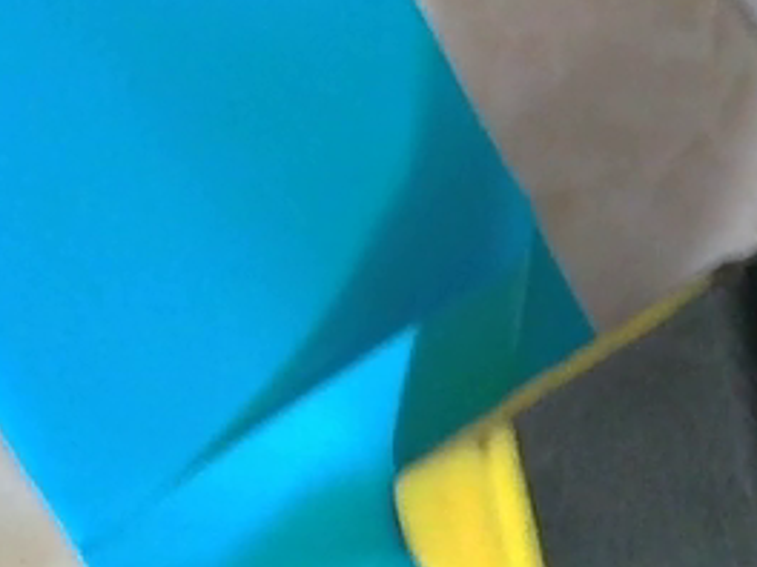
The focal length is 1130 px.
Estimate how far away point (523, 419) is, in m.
0.152
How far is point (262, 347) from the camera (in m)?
0.179
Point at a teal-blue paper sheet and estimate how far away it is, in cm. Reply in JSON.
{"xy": [78, 7], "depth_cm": 17.0}
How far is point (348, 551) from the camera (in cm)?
18.2
